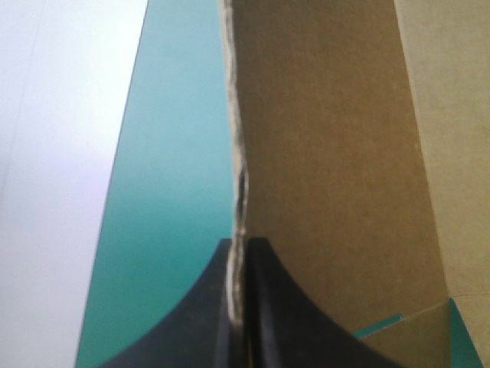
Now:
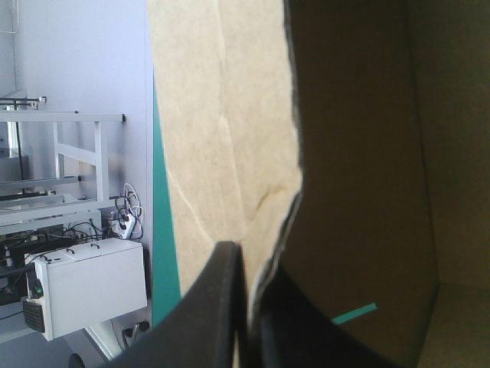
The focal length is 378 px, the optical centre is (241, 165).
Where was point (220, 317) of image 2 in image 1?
on the gripper
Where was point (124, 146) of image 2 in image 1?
out of view
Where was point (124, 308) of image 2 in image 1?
out of view
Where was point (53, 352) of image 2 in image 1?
out of view
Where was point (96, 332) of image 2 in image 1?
out of view
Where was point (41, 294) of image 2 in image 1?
out of view
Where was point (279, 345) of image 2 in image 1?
on the gripper
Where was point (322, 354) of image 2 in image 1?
on the gripper
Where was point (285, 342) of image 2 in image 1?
on the gripper
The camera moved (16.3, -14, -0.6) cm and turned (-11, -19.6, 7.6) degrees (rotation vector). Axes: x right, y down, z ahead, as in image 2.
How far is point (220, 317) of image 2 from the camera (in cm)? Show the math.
Same point in image 1: it moves with the camera, so can't triangulate
Estimated depth ≈ 7.4 cm
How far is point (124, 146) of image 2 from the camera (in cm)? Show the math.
Same point in image 1: out of view, so can't triangulate
Estimated depth ≈ 290.2 cm
